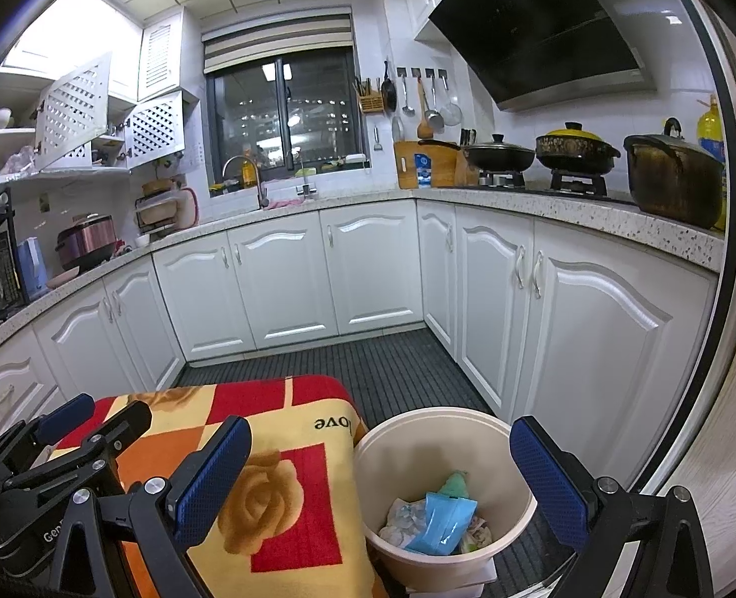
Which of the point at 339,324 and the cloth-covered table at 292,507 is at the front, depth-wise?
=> cloth-covered table at 292,507
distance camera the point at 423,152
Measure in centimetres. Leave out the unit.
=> 157
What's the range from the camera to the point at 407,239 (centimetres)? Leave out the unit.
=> 152
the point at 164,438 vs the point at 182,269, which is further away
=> point at 182,269
